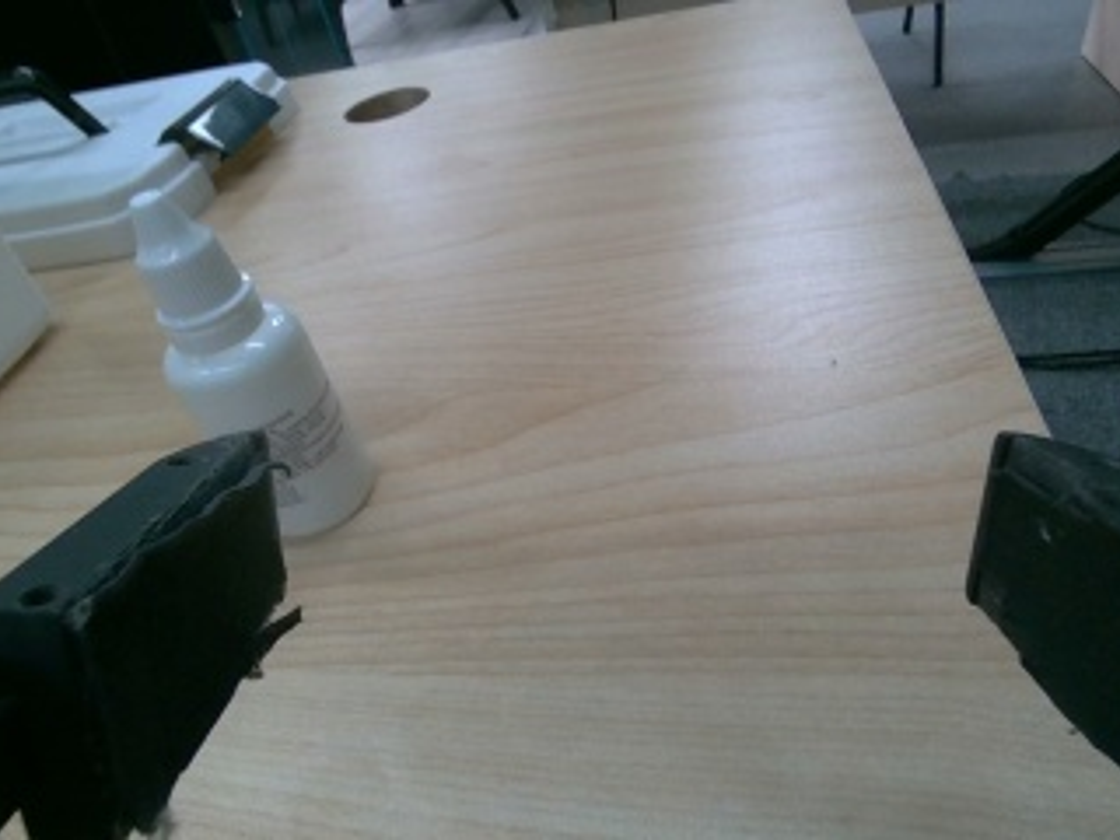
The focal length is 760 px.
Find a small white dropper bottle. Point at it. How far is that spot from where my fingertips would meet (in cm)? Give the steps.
Where the fingertips would meet: pixel (622, 463), depth ≈ 11.2 cm
Small white dropper bottle: pixel (253, 376), depth ≈ 15.6 cm
Forward = object depth - fingertip depth = 15.6 - 11.2 = 4.4 cm
Right of the fingertips ≈ -7.2 cm
Down from the fingertips ≈ -1.5 cm
Straight-line distance = √(forward² + right² + down²) = √(4.4² + (-7.2)² + (-1.5)²) = 8.6 cm
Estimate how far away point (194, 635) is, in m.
0.071
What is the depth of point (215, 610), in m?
0.074
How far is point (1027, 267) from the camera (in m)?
1.192
